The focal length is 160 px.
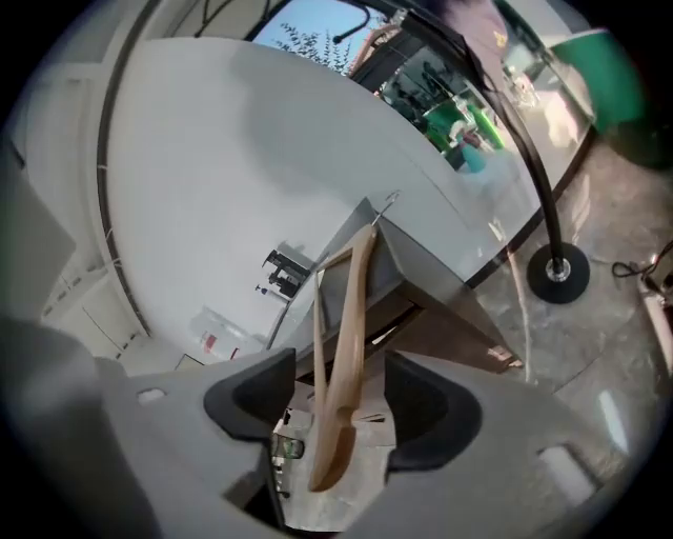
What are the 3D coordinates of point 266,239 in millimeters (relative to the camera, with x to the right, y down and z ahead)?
(-306, -126, 641)

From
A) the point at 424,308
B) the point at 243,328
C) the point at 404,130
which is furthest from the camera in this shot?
the point at 243,328

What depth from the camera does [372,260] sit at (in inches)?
7.58

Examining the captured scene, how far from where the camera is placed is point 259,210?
0.57 m

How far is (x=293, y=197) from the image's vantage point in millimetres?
542

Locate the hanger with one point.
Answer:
(353, 326)

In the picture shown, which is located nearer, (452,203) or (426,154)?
(426,154)

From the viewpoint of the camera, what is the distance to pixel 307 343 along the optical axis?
23.5 centimetres

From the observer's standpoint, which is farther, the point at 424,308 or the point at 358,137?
the point at 358,137

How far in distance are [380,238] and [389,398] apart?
7.07 inches

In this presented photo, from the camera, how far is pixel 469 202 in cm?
48.9

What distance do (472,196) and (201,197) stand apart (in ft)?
3.75

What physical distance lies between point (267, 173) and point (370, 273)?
55.7cm

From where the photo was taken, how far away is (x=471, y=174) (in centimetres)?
49.6

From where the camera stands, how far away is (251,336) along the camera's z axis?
1.07 meters

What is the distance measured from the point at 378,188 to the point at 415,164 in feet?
0.52

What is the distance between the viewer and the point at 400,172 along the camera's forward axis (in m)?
0.47

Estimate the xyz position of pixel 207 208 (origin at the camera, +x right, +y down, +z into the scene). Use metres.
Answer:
(-0.591, -0.272, 0.577)
